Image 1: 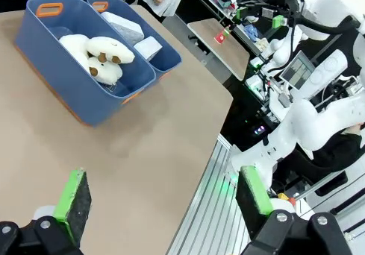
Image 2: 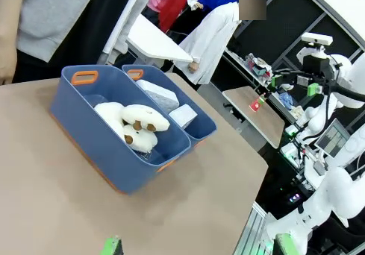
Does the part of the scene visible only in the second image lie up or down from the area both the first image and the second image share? up
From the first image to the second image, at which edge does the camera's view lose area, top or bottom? bottom
